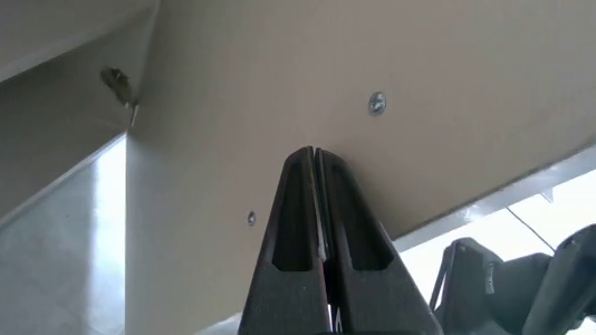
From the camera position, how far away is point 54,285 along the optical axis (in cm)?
58.5

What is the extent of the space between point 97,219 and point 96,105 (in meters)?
0.21

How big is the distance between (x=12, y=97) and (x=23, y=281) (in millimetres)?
292

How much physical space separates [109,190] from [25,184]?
17.6 cm

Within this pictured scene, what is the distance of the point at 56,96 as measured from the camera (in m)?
0.58

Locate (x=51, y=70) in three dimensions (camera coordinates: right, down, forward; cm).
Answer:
(-40.2, -15.8, 58.5)

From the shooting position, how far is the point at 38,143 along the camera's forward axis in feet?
1.80

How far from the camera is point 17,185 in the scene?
0.52 metres

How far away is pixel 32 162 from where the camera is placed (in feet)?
1.76

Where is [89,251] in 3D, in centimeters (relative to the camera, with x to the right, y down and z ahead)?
(-37.2, 15.1, 63.4)

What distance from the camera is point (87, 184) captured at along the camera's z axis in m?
0.67

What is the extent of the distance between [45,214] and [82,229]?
0.206 ft

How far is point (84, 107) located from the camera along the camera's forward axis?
1.988 feet

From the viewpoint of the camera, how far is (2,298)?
0.54 metres

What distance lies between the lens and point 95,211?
26.10 inches

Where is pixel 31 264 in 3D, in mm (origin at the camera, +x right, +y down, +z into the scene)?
(-436, 158, 575)
